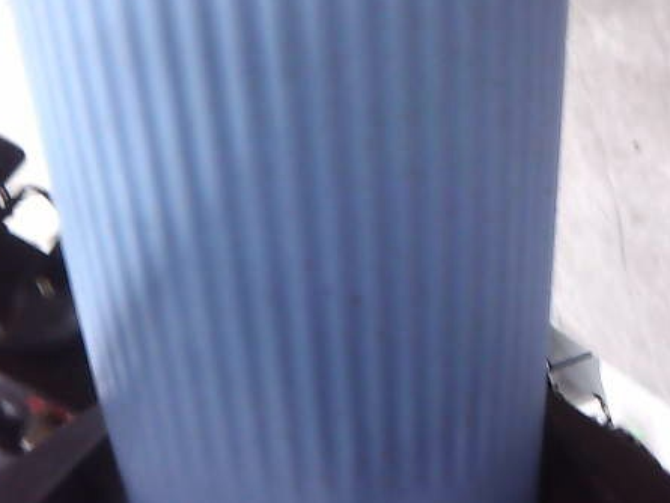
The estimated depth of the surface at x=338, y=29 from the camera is 60 mm.
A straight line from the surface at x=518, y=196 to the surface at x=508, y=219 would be 3 mm long.
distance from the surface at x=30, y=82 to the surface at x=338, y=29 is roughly 36 mm
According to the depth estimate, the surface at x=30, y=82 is 74 mm from the camera.
